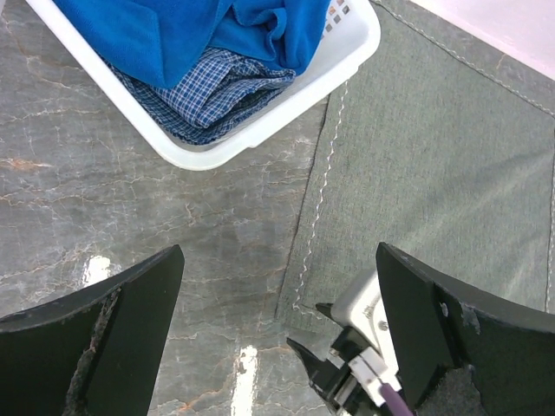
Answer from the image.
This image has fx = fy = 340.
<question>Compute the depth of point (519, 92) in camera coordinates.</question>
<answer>Point (519, 92) sits about 60.0 centimetres away.</answer>
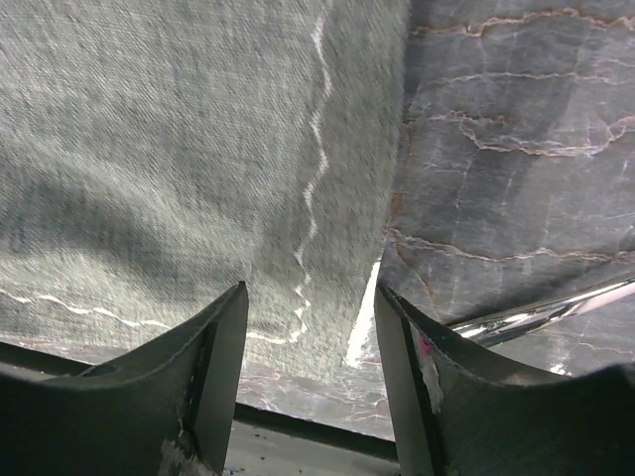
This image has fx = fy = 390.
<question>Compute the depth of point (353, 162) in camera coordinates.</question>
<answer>Point (353, 162) sits about 11.9 centimetres away.</answer>
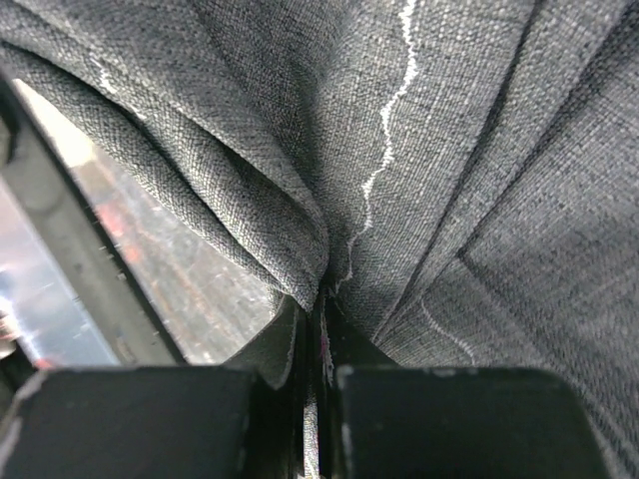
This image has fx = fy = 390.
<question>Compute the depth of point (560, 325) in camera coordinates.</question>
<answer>Point (560, 325) sits about 9.6 centimetres away.</answer>
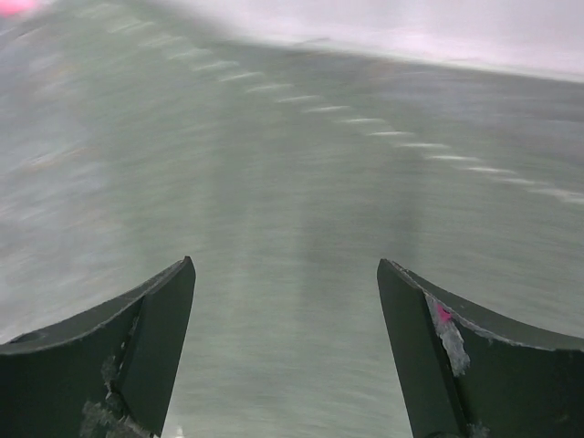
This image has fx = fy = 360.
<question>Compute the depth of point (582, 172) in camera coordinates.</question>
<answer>Point (582, 172) sits about 22.0 centimetres away.</answer>
